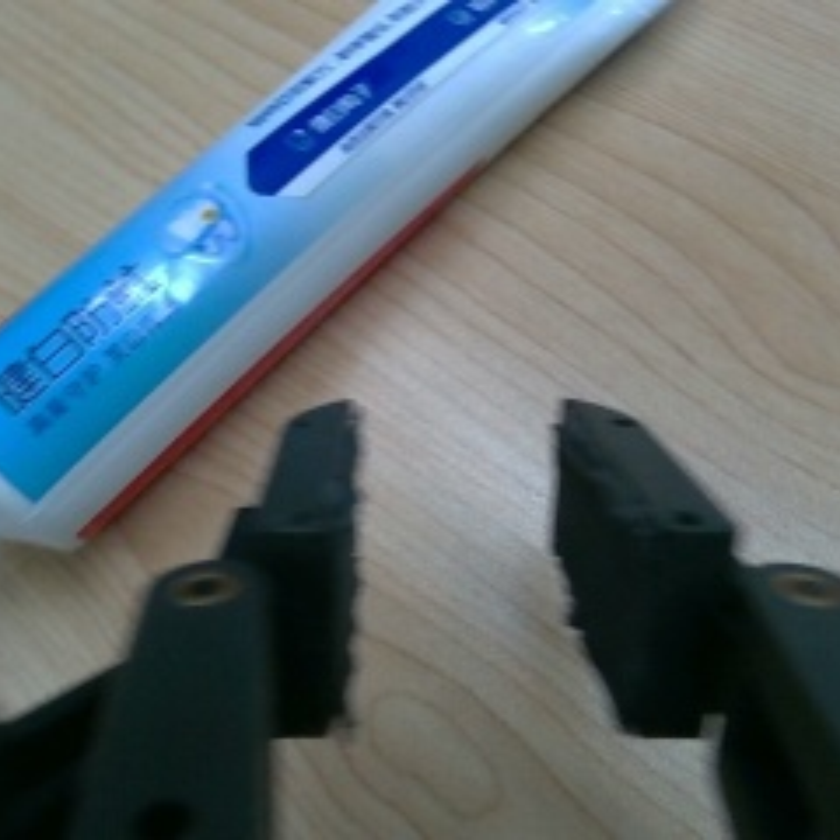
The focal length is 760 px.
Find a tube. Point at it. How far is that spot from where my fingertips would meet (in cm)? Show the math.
Where the fingertips would meet: pixel (450, 463), depth ≈ 11.2 cm
Tube: pixel (229, 264), depth ≈ 13.4 cm
Ahead = object depth − fingertip depth = 13.4 − 11.2 = 2.2 cm
Right of the fingertips ≈ -3.7 cm
Down from the fingertips ≈ -3.4 cm
Straight-line distance = √(ahead² + right² + down²) = √(2.2² + (-3.7)² + (-3.4)²) = 5.5 cm
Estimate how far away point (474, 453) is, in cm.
14.7
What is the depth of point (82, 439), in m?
0.125
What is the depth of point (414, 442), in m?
0.150
